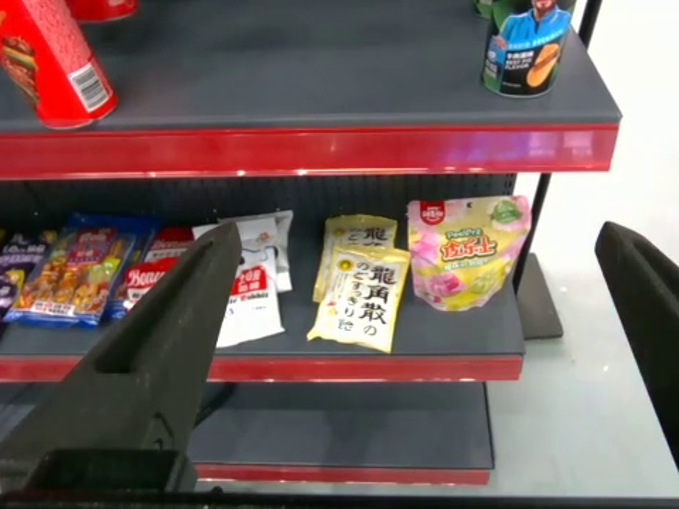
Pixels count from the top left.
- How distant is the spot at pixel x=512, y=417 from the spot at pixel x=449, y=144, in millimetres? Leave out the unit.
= 1086
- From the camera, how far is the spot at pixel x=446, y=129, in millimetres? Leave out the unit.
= 386
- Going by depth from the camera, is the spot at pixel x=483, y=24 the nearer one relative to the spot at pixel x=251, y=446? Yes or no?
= yes
